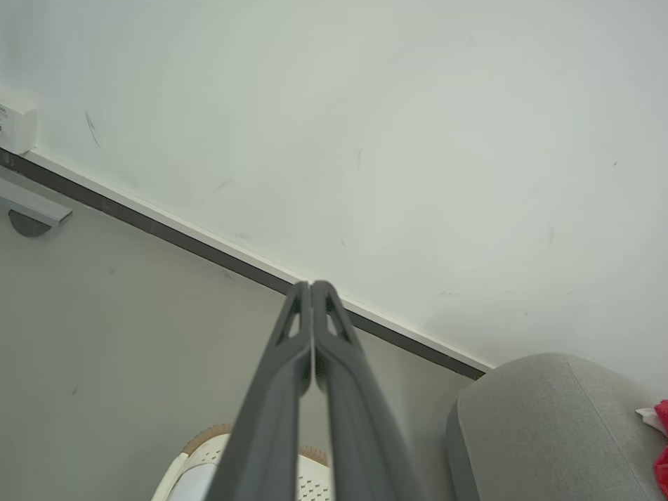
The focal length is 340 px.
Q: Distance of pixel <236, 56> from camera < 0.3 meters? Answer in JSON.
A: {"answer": false}
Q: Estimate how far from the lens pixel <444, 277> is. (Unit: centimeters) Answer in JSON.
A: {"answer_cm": 77.6}
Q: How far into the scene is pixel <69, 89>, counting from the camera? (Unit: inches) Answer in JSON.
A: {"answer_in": 21.9}
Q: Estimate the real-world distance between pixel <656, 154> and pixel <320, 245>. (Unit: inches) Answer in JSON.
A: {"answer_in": 24.5}
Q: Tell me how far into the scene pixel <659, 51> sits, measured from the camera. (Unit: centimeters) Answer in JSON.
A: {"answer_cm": 53.7}
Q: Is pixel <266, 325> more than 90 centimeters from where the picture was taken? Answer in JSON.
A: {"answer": false}
